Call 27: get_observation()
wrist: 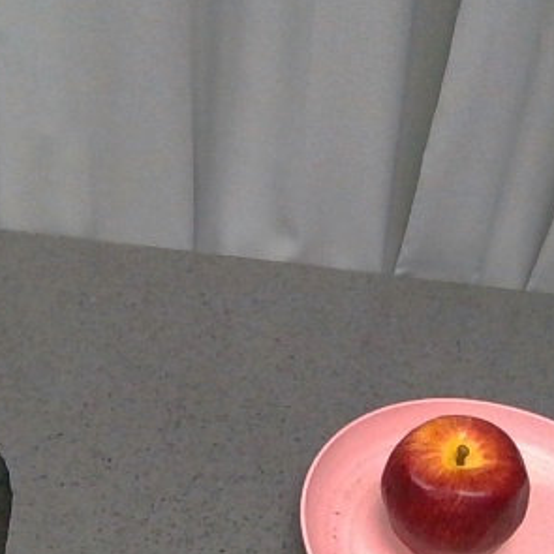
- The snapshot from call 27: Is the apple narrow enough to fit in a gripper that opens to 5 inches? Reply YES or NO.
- YES
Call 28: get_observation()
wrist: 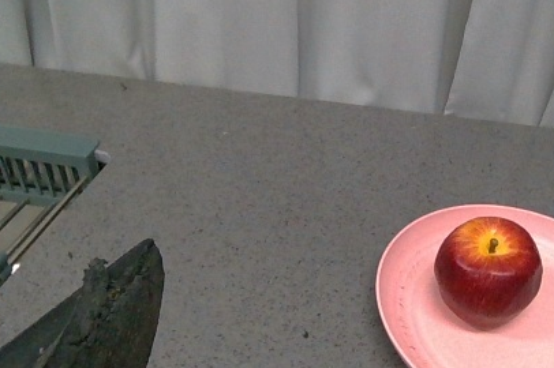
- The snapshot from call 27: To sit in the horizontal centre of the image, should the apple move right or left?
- left
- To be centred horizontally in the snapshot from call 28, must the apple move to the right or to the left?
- left
